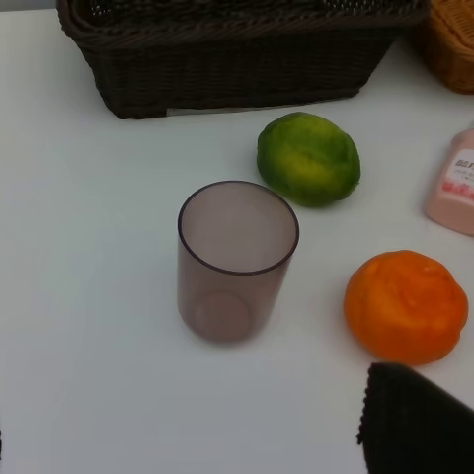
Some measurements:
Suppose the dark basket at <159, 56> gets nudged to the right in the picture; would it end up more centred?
yes
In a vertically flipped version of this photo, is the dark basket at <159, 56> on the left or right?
left
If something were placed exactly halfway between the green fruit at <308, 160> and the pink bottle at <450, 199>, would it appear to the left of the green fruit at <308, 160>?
no
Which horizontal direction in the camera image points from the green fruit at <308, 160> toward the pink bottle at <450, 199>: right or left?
right
